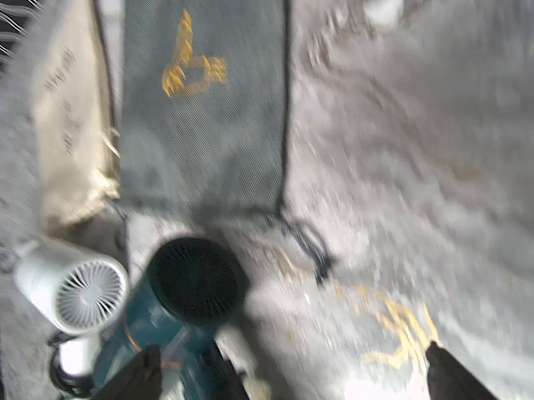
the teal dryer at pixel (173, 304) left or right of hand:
left
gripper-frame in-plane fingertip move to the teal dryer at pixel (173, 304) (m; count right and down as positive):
(-0.071, 0.045)
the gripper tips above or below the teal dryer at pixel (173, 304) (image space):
below
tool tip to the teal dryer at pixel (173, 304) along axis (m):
0.069
